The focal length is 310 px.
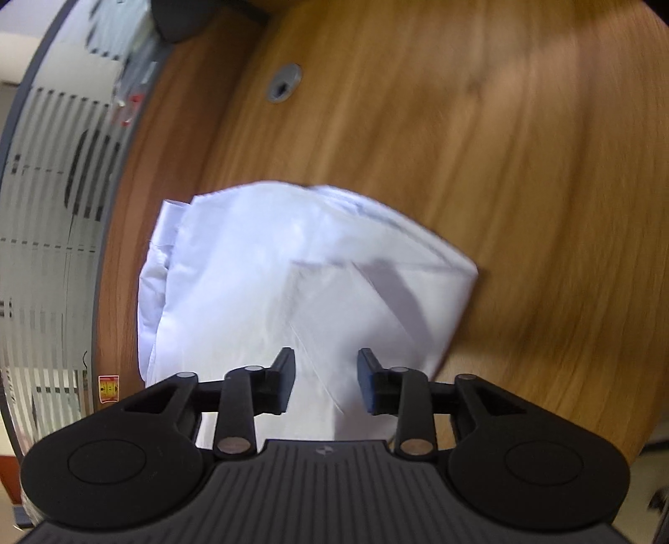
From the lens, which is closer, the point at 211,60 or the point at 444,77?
the point at 444,77

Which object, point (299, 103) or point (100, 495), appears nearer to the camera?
point (100, 495)

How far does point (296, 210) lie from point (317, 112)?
116mm

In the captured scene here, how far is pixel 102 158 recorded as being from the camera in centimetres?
37.9

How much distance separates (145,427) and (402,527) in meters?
0.057

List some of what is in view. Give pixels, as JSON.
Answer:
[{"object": "grey cable grommet", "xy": [284, 84]}]

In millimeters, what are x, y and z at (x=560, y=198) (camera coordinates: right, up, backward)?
(139, 47, -141)

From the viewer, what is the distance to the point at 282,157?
1.088 ft

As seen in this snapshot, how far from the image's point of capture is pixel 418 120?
0.706ft

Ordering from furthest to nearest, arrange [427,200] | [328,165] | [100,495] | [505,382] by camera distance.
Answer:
1. [328,165]
2. [427,200]
3. [505,382]
4. [100,495]

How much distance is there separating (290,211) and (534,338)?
0.228 meters

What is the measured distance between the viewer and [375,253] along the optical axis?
8.52 inches

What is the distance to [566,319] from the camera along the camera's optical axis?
0.134 metres

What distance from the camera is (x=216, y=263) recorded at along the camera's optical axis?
0.371 m

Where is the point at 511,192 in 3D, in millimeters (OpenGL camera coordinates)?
(116, 53, -164)

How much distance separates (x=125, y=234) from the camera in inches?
16.04

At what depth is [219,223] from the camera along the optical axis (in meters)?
0.362

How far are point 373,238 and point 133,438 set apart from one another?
7.69 inches
